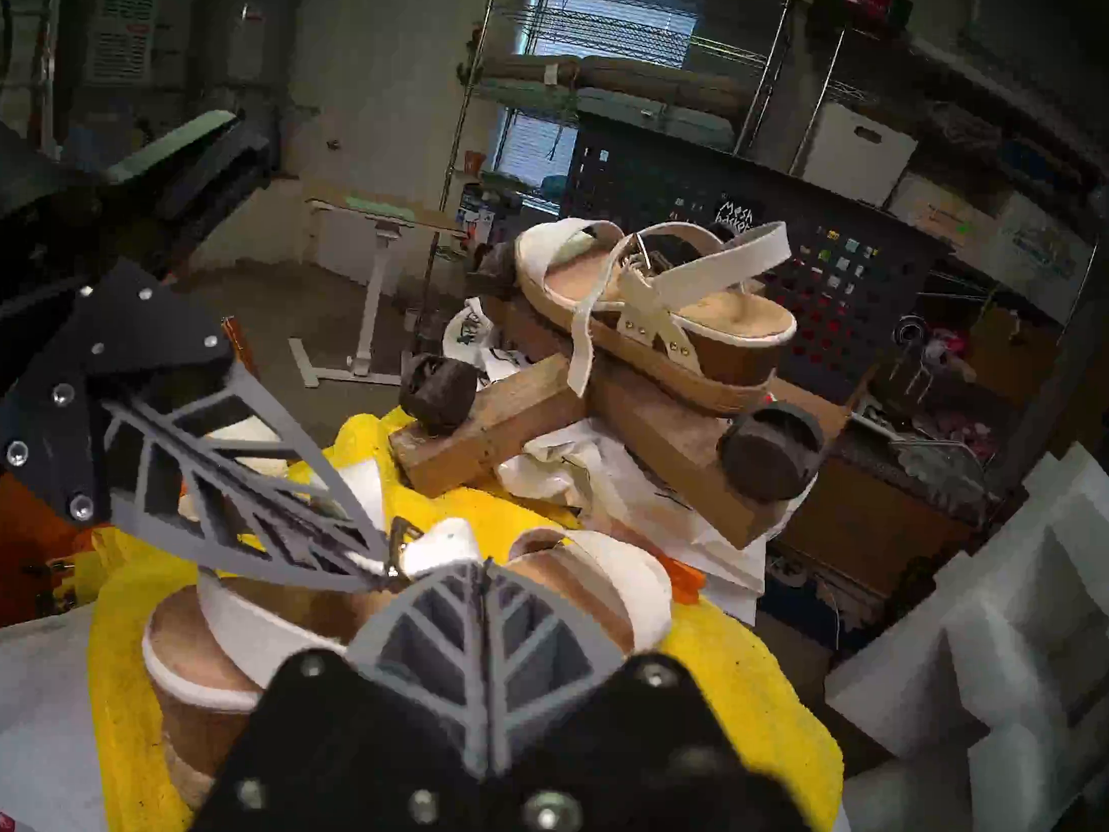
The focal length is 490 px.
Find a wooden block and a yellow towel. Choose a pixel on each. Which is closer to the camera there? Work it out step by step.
Wooden block: pixel (530, 404), depth ~ 33.8 cm
Yellow towel: pixel (772, 732), depth ~ 23.7 cm
Compare the depths: 23.7 < 33.8
Closer: yellow towel
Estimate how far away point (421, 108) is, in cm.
259.7
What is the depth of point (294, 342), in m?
2.310
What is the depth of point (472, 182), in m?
2.276
